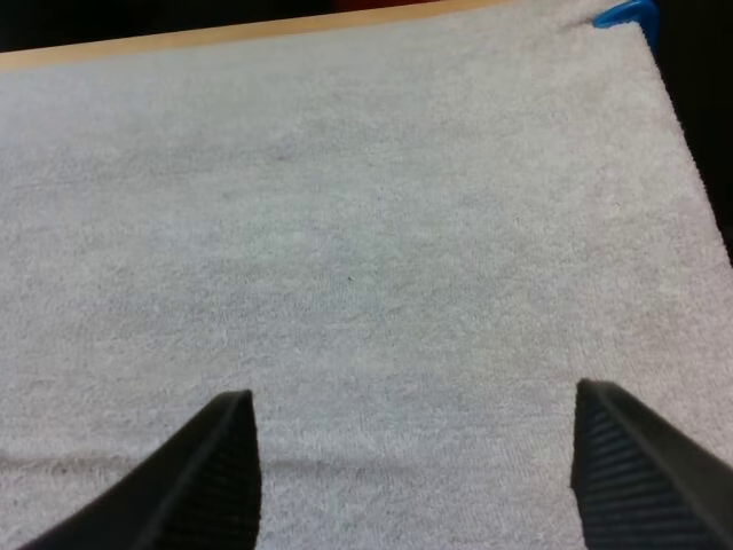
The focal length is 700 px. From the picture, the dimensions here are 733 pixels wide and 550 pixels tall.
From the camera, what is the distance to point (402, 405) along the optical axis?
0.350 m

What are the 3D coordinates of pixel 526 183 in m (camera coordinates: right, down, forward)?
(0.098, -0.066, 0.453)

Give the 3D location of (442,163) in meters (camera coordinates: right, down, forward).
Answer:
(0.047, -0.085, 0.483)

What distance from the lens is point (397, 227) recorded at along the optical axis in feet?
1.463

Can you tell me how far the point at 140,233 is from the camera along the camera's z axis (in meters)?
0.484

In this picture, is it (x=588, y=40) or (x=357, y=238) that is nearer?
(x=357, y=238)

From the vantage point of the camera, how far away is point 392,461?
0.329m

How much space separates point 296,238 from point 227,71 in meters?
0.235

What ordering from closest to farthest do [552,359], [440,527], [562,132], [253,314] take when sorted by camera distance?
1. [440,527]
2. [552,359]
3. [253,314]
4. [562,132]

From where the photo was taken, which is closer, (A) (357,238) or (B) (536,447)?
(B) (536,447)

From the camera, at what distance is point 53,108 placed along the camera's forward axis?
61.4 centimetres

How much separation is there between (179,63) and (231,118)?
0.117 metres

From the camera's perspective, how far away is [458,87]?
1.770 ft

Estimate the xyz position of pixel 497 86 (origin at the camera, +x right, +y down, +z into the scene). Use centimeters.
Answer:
(9.3, -15.1, 53.1)

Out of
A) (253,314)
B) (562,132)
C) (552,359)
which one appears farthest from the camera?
(562,132)

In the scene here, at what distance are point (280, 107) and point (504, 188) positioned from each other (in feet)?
0.687

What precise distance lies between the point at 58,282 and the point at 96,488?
0.171 m

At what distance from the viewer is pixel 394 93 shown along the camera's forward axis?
54.8 centimetres

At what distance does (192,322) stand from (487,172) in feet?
0.703

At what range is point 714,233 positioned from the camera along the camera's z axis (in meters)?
0.387

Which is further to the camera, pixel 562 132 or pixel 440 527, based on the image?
pixel 562 132

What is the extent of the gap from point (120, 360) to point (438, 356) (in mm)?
186

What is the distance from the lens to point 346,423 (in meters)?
0.348
